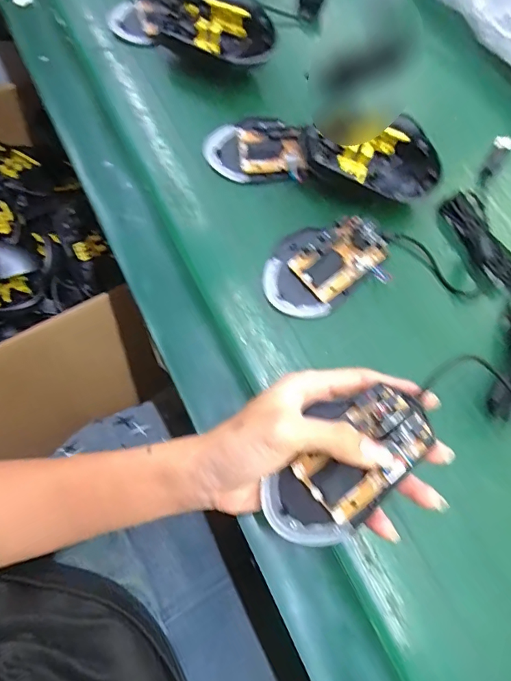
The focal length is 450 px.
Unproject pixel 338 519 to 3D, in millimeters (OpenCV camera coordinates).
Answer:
(50, 108, 270)

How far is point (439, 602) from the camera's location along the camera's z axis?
316mm

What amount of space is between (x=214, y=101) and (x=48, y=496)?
1.229ft

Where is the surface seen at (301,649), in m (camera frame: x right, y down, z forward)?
(0.029, 0.194, 0.283)

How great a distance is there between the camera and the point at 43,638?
0.289m

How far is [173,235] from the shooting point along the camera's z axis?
38.2 cm

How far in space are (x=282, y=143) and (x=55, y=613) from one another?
0.413 metres

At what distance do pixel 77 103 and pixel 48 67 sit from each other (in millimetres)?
51

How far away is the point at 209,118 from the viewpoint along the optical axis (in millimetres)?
438

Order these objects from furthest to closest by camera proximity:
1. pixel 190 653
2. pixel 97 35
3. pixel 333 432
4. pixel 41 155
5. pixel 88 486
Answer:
pixel 41 155 → pixel 97 35 → pixel 190 653 → pixel 88 486 → pixel 333 432

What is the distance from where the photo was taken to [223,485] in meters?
0.274

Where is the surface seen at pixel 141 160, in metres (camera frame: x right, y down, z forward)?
(-0.104, -0.163, 0.409)

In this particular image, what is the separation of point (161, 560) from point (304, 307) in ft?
0.791

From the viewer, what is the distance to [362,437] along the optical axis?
0.847 ft

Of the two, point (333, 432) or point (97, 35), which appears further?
point (97, 35)

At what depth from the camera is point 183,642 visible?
0.356 metres

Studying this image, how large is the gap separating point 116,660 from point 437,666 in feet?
0.682

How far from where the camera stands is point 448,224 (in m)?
0.396

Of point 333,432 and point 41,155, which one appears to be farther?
point 41,155

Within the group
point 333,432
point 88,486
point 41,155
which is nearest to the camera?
point 333,432

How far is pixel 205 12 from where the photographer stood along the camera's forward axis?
0.433 metres

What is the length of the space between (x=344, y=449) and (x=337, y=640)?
13.3cm

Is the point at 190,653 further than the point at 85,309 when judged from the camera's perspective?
No
